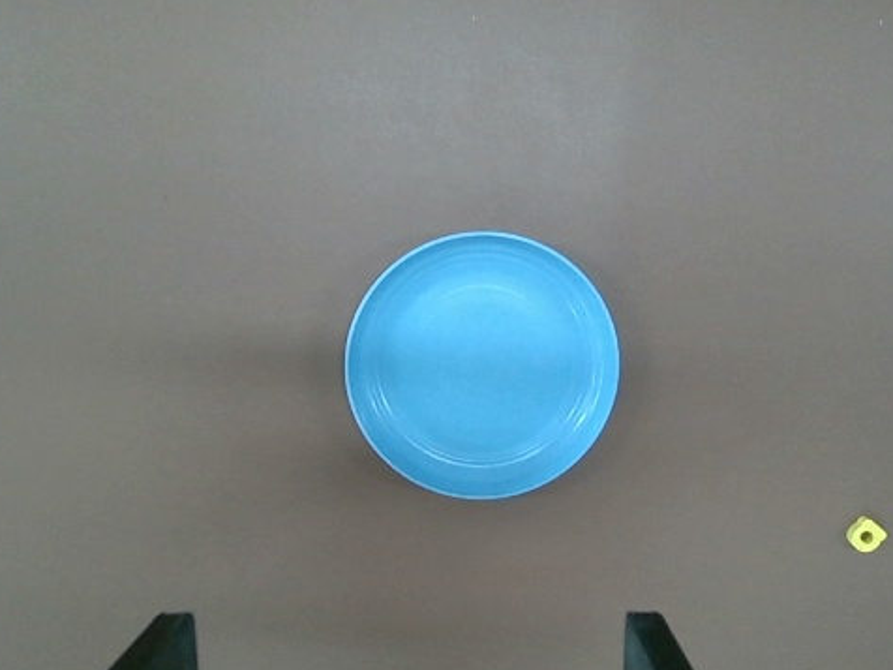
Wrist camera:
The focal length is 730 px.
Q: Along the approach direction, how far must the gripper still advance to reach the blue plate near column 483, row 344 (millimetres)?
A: The fingertips would draw even with the blue plate after a forward move of 379 mm.
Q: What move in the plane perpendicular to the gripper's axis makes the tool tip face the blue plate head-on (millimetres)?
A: For a straight-on approach to the blue plate, shift the end effector 28 mm right and 36 mm up.
